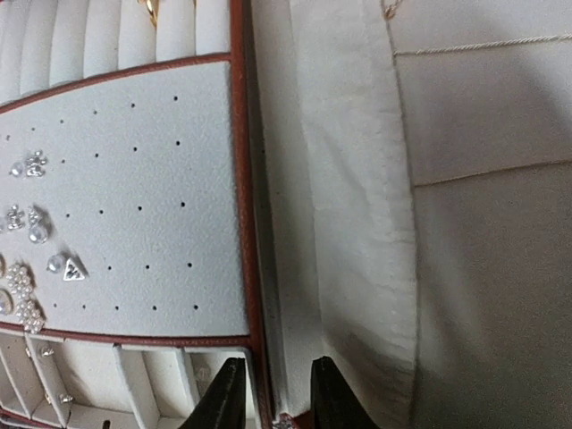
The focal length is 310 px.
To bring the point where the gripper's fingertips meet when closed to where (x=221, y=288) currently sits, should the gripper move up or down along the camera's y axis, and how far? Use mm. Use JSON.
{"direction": "up", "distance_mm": 28}

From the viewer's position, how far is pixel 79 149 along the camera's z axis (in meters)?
0.090

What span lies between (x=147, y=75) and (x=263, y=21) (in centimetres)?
5.4

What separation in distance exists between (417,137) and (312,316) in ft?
0.266

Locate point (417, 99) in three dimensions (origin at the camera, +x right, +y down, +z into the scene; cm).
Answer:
(3.9, -3.2, 7.4)

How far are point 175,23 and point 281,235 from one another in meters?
0.092

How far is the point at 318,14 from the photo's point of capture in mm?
93

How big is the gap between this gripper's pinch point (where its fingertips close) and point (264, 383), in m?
0.011

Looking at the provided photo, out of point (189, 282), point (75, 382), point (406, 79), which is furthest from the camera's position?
point (75, 382)

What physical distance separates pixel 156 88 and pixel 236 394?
9.9 cm

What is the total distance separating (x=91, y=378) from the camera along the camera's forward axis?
12.2 cm

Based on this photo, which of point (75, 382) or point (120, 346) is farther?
point (75, 382)

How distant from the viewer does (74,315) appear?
3.72 inches

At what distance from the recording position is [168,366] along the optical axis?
0.119 metres

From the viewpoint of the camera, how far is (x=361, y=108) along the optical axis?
8.8cm

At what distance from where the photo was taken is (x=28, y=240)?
0.091 metres

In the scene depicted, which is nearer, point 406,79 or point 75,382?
point 406,79

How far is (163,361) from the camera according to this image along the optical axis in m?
0.118

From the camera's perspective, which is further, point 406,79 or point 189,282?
point 189,282

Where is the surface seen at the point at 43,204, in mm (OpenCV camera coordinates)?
(-86, -4, 90)

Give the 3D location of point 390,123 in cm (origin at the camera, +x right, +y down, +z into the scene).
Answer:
(3.2, -2.6, 8.2)

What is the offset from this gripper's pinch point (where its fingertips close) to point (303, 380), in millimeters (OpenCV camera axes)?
(11, 20, 27)

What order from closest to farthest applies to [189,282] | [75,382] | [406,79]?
[406,79]
[189,282]
[75,382]

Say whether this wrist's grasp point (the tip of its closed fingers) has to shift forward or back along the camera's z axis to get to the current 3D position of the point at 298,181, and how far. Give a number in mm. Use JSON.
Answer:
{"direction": "forward", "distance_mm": 23}

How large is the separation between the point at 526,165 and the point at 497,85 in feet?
0.068

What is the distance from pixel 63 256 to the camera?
9.3 centimetres

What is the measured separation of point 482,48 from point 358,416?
0.310ft
